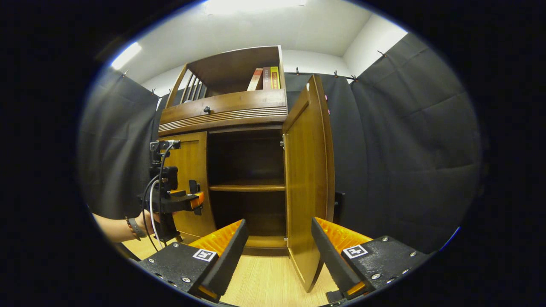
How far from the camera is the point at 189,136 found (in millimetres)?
455

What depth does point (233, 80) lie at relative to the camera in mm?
852

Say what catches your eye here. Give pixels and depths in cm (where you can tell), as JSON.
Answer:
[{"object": "shoe cabinet", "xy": [226, 111], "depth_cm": 45.5}, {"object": "light wood floor", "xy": [264, 283]}]

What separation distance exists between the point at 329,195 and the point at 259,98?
17.62 inches

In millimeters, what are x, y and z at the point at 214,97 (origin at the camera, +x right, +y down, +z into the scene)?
(-245, -275, 468)

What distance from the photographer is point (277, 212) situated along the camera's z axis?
31.31 inches

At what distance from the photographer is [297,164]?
11.46 inches

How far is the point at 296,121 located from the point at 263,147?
0.547 meters

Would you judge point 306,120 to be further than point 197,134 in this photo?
No

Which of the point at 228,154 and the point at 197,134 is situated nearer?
the point at 197,134

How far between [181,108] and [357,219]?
4.736 feet

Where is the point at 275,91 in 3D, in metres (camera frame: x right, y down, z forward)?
(0.003, -0.279, 0.459)

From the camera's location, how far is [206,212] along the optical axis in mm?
438

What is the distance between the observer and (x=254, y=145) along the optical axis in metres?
0.820

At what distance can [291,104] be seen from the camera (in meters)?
0.975

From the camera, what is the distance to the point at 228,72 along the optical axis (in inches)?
28.97

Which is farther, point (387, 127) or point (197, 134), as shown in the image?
point (387, 127)

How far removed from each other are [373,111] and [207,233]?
139.5cm
